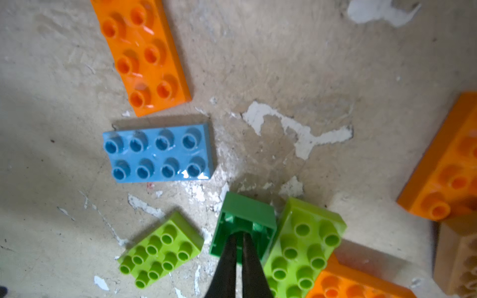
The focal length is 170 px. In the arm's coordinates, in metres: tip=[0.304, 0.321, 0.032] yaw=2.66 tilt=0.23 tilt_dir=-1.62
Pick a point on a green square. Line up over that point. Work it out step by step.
Green square: at (247, 215)
Going straight down, the gripper lands at: (239, 239)
Gap right in the picture ≈ 0.005 m
Gap up in the picture ≈ 0.016 m
Picture right, in the arm's axes = (cos(yaw), sin(yaw)) = (cos(2.66), sin(2.66)) = (-0.886, 0.463)
Picture up, in the arm's axes = (-sin(yaw), cos(yaw)) = (-0.463, -0.886)
Move = gap right × picture right + gap up × picture up = 0.005 × (-0.886, 0.463) + 0.016 × (-0.463, -0.886) = (-0.012, -0.012) m
New position = tip + move = (0.304, 0.321) + (-0.012, -0.012) = (0.292, 0.309) m
Length of the move = √((-0.012)² + (-0.012)²) = 0.017 m
Lined up before the move (within 0.02 m)? 0.017 < 0.02, so yes
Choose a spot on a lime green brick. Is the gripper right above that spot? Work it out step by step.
Lime green brick: at (173, 244)
Going straight down, the gripper lands at: (239, 239)
Gap right in the picture ≈ -0.048 m
Gap up in the picture ≈ -0.018 m
Picture right, in the arm's axes = (cos(yaw), sin(yaw)) = (cos(2.66), sin(2.66)) = (-0.886, 0.463)
Picture up, in the arm's axes = (-sin(yaw), cos(yaw)) = (-0.463, -0.886)
Move = gap right × picture right + gap up × picture up = -0.048 × (-0.886, 0.463) + (-0.018) × (-0.463, -0.886) = (0.051, -0.006) m
New position = tip + move = (0.304, 0.321) + (0.051, -0.006) = (0.355, 0.315) m
Length of the move = √(0.051² + (-0.006)²) = 0.051 m
Lined up (within 0.02 m)? 0.051 ≥ 0.02, so no
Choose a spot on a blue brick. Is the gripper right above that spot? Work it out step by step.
Blue brick: at (166, 153)
Going straight down, the gripper lands at: (239, 239)
Gap right in the picture ≈ -0.044 m
Gap up in the picture ≈ 0.046 m
Picture right, in the arm's axes = (cos(yaw), sin(yaw)) = (cos(2.66), sin(2.66)) = (-0.886, 0.463)
Picture up, in the arm's axes = (-sin(yaw), cos(yaw)) = (-0.463, -0.886)
Move = gap right × picture right + gap up × picture up = -0.044 × (-0.886, 0.463) + 0.046 × (-0.463, -0.886) = (0.018, -0.061) m
New position = tip + move = (0.304, 0.321) + (0.018, -0.061) = (0.322, 0.260) m
Length of the move = √(0.018² + (-0.061)²) = 0.064 m
Lined up (within 0.02 m)? 0.064 ≥ 0.02, so no
